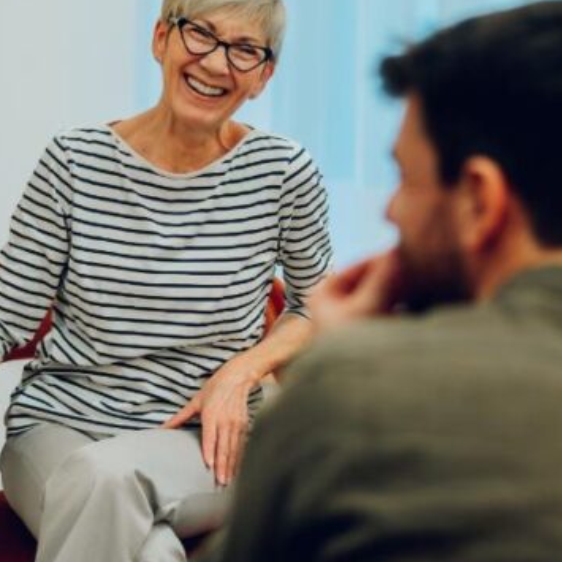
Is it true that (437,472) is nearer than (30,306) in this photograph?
Yes

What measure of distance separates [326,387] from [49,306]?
1.74 meters

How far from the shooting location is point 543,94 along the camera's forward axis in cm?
117

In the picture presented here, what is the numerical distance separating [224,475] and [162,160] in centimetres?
51

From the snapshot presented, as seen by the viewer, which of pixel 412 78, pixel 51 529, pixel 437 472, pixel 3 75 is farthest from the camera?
pixel 3 75

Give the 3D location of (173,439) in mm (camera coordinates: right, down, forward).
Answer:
(-160, 235, 2621)

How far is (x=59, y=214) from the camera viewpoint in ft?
8.81

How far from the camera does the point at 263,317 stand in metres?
2.87

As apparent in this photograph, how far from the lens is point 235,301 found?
2.75 meters

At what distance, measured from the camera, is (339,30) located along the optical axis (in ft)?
13.4

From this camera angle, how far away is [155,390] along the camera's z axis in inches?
106

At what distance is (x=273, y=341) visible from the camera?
9.01 ft

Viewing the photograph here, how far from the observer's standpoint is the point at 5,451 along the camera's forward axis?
2.69 meters

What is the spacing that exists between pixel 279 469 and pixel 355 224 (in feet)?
9.89

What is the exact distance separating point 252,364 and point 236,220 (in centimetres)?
24

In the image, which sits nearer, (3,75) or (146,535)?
(146,535)

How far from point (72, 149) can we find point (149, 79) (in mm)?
1579

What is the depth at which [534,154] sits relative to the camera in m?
1.17

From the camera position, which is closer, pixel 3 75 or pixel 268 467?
pixel 268 467

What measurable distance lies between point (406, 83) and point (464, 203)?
11 centimetres

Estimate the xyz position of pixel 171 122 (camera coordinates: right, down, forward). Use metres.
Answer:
(-0.17, -0.24, 2.74)

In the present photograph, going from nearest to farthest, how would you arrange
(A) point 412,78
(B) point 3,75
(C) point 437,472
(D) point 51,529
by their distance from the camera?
(C) point 437,472
(A) point 412,78
(D) point 51,529
(B) point 3,75

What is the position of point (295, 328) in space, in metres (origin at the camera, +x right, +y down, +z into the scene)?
(0.02, 0.08, 2.80)
